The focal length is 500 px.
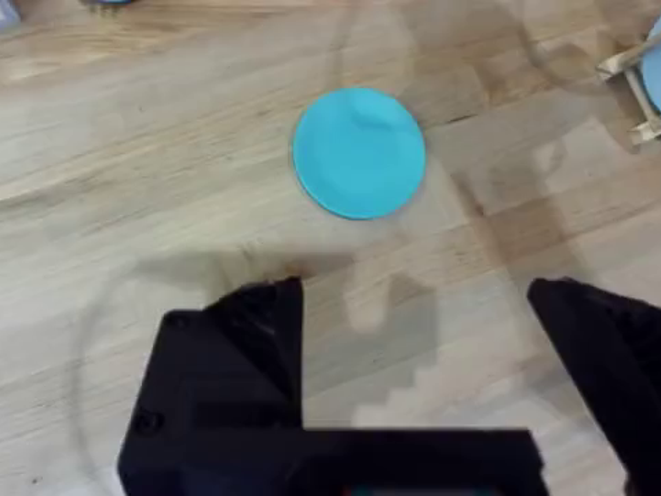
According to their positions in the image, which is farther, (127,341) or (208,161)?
(208,161)

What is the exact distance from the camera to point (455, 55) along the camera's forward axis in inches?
18.40

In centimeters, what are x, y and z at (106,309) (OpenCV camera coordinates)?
(-17.6, 4.8, 38.6)

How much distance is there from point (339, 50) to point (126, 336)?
0.996ft

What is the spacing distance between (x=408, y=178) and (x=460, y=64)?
0.405ft

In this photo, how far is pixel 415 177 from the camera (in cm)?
43.8

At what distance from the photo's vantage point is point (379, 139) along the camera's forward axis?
0.439 m

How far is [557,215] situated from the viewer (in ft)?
1.531

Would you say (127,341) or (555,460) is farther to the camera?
(555,460)

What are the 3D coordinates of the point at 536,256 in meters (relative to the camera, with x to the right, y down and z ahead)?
(0.183, 0.008, 0.458)

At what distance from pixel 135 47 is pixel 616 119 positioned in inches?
17.37

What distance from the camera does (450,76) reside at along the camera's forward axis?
0.464 m

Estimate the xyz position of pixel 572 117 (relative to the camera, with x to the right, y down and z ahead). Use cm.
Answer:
(22.4, -12.1, 48.1)

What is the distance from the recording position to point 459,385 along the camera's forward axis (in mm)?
431

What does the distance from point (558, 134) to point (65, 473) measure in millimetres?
505

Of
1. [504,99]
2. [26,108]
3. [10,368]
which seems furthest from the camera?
[504,99]

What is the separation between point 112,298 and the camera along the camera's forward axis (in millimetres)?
387

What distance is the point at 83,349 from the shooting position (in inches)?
14.91

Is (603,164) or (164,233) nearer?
(164,233)

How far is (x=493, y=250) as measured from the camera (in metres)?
0.451

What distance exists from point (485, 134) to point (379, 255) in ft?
0.492

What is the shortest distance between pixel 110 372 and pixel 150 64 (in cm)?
25.4

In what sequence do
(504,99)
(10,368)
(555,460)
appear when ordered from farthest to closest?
(504,99) > (555,460) > (10,368)
